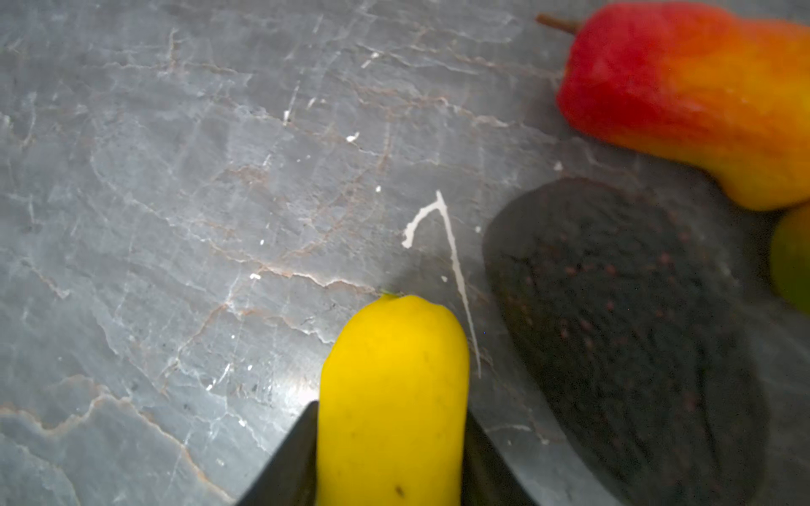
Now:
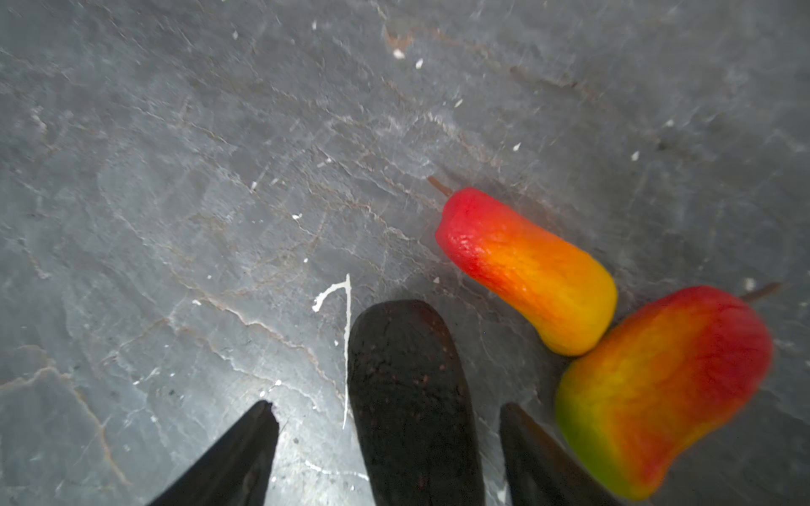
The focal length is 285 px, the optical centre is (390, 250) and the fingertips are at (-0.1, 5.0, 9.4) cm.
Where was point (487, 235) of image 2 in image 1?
[675, 48]
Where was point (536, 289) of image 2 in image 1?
[764, 106]
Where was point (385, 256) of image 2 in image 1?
[481, 155]
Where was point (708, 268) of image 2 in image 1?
out of view
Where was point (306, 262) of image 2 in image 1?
[380, 191]
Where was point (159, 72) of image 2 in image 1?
[126, 10]
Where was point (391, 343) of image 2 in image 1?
[587, 226]
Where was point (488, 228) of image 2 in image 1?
[674, 37]
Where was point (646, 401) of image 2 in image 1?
out of view
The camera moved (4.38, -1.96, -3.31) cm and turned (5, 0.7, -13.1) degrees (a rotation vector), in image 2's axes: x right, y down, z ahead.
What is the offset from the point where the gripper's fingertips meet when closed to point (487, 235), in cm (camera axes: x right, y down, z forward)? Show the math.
In image 1: (675, 48)
Lens distortion: small
With the camera's turn undone = (675, 48) rotated by (-5, -0.7, 13.1) degrees = (689, 149)
Parallax in x = 689 - 487 = 202 px
Pixels from centre = 689 - 390 = 299 px
Depth = (focal length * move right - pixels from centre * move ahead) / parallax = (285 * 4.38 - 299 * (-3.31)) / 202 = (1248.3 - (-989.69)) / 202 = 2237.99 / 202 = 11.1 cm
Right of the camera = (x - centre x) * depth / focal length = (487 - 390) * 11.1 / 285 = 3.8 cm
Down from the camera = (y - centre y) * depth / focal length = (235 - 250) * 11.1 / 285 = -0.6 cm
Offset = (right, down, depth) - fingertips = (3.8, -0.6, 11.1) - (-0.1, 5.0, 9.4) = (3.9, -5.6, 1.7) cm
Between the fingers? no
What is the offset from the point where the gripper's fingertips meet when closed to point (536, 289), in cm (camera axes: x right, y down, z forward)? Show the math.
In image 1: (764, 106)
Lens distortion: small
With the camera's turn undone = (764, 106) rotated by (-5, -0.7, 13.1) degrees = (764, 221)
Parallax in x = 764 - 536 = 228 px
Pixels from centre = 764 - 390 = 374 px
Depth = (focal length * move right - pixels from centre * move ahead) / parallax = (285 * 4.38 - 374 * (-3.31)) / 228 = (1248.3 - (-1237.94)) / 228 = 2486.24 / 228 = 10.9 cm
Right of the camera = (x - centre x) * depth / focal length = (536 - 390) * 10.9 / 285 = 5.6 cm
Down from the camera = (y - centre y) * depth / focal length = (289 - 250) * 10.9 / 285 = 1.5 cm
Offset = (right, down, depth) - fingertips = (5.6, 1.5, 10.9) - (-0.1, 5.0, 9.4) = (5.7, -3.5, 1.5) cm
Between the fingers? no
